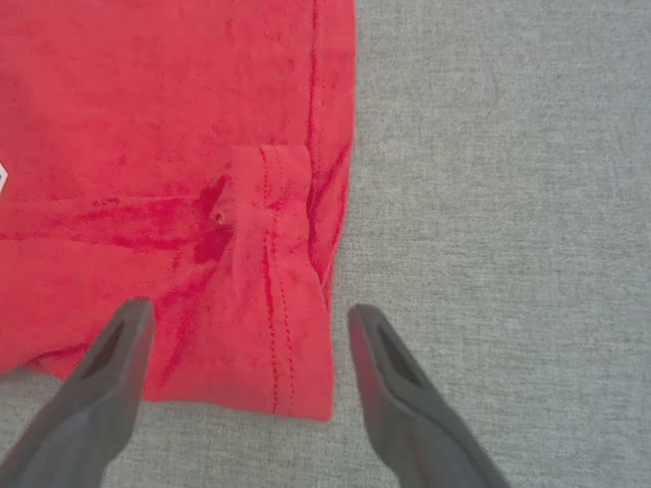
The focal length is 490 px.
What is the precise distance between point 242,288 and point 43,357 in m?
0.077

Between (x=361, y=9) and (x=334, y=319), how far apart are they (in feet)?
0.469

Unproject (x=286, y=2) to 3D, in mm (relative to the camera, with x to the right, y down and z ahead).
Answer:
(-18, -109, 227)

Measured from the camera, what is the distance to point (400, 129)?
0.649 ft

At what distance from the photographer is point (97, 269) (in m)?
0.167

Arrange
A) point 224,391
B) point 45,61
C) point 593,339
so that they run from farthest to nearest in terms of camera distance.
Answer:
point 45,61 → point 593,339 → point 224,391

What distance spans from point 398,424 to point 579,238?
126 mm

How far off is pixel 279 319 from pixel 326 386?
2.5cm

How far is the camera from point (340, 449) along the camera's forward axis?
0.500ft

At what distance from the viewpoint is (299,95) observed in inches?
7.87

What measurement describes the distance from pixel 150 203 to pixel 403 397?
129 mm

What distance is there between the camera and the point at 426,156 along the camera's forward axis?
193 millimetres

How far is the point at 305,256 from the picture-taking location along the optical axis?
162 millimetres

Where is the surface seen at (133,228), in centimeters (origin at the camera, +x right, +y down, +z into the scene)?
(-7.2, -0.6, 17.6)

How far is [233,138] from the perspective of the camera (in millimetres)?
192

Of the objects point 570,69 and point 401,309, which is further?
point 570,69

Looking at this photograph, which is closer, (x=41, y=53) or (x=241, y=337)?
(x=241, y=337)

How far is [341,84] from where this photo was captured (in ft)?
0.662

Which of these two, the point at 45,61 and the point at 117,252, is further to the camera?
the point at 45,61

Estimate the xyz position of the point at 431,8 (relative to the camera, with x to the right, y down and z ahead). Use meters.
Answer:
(0.044, -0.101, 0.227)

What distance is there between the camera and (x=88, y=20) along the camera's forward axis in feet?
0.741

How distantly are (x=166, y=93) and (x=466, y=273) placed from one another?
13.8 centimetres

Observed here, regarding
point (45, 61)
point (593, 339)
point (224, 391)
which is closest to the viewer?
point (224, 391)
